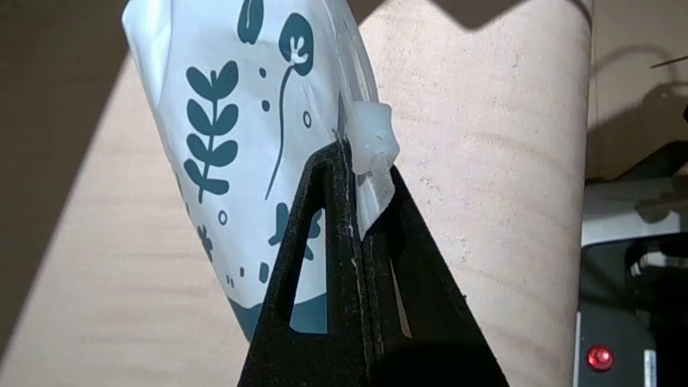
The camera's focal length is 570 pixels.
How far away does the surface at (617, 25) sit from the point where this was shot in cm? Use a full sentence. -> The picture puts the surface at (617, 25) at a depth of 110 cm.
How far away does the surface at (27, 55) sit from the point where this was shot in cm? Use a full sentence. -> The picture puts the surface at (27, 55) at a depth of 28 cm.
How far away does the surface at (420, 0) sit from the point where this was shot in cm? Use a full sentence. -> The picture puts the surface at (420, 0) at a depth of 25 cm.
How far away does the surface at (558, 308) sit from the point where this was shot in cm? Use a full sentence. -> The picture puts the surface at (558, 308) at a depth of 20 cm.
